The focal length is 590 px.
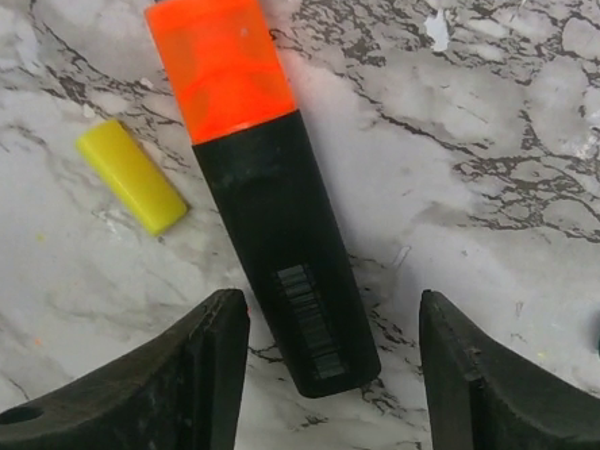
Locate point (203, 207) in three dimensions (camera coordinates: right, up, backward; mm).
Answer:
(-25, 5, -159)

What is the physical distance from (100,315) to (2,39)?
0.077 metres

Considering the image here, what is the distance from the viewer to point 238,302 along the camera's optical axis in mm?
140

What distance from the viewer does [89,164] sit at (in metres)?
0.154

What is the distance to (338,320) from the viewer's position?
0.149 meters

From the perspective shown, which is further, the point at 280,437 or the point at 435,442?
the point at 280,437

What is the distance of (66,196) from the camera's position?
6.47 inches

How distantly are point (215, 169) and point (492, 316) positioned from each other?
8.3 cm

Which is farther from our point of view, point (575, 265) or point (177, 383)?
point (575, 265)

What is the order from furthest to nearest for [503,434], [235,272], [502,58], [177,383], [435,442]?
[235,272] → [502,58] → [435,442] → [177,383] → [503,434]

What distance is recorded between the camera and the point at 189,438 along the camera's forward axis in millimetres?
99

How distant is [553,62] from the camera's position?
0.138 metres

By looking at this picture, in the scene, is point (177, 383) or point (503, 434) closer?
point (503, 434)

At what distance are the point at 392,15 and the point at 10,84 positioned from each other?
0.100m

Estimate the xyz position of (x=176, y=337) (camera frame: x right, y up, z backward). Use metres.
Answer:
(-0.023, -0.021, -0.111)

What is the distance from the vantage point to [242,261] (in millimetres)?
148

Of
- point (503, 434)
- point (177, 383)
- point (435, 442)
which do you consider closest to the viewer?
point (503, 434)

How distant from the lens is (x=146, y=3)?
0.487 ft

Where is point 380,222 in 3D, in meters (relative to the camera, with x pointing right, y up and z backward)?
(0.021, 0.001, -0.153)

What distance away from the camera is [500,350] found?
0.320 feet

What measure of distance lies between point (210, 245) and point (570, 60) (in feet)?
0.340

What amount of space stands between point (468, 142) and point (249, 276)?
65 mm

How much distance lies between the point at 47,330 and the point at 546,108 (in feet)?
0.493
